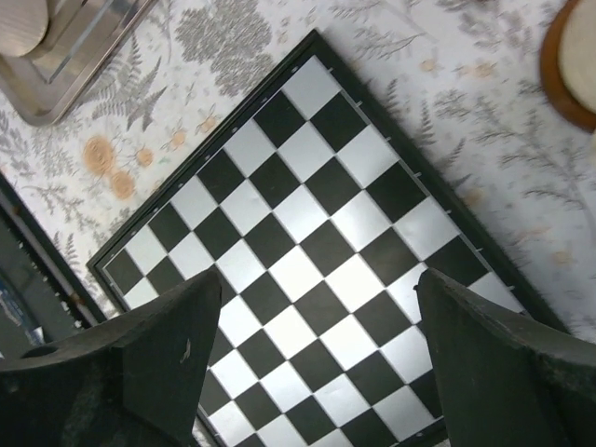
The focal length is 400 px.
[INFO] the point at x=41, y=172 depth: 453 mm
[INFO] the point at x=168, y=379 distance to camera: 100 mm
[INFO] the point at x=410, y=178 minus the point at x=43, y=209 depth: -157 mm
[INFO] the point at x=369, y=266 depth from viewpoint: 316 mm
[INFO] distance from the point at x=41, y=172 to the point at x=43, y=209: 41 mm
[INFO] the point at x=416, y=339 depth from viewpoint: 308 mm
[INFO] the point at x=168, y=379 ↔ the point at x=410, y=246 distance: 236 mm
